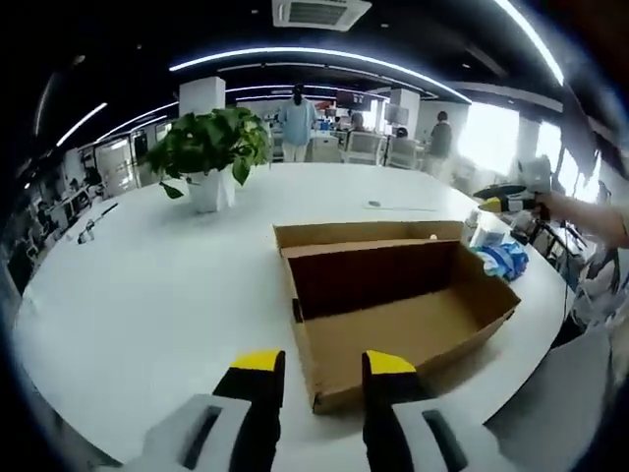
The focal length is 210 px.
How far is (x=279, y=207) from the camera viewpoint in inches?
21.61

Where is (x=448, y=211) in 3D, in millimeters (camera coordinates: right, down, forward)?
(455, -162, 648)

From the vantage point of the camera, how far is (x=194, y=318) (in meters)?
0.251

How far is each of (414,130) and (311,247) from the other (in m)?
5.960

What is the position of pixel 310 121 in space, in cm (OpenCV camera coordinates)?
(-18.0, -172.5, 225.0)

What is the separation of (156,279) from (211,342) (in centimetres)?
19.8

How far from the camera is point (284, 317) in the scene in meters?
0.275

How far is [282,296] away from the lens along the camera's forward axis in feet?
0.998

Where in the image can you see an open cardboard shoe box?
(393,315)

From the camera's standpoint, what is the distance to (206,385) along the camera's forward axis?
0.178 metres

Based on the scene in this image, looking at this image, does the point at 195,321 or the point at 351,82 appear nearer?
the point at 195,321

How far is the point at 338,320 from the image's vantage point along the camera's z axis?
27.3 centimetres

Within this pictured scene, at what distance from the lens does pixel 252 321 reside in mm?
263

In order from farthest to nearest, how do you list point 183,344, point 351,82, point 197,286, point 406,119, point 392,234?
1. point 351,82
2. point 406,119
3. point 392,234
4. point 197,286
5. point 183,344

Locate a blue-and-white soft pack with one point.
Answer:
(503, 258)

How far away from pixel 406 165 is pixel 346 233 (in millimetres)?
3081

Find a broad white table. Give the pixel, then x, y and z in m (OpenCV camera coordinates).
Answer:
(158, 285), at (-0.303, 0.054, 0.288)

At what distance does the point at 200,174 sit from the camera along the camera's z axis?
0.415 metres

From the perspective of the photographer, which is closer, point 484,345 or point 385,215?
point 484,345

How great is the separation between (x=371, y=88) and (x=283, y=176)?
601.0 cm
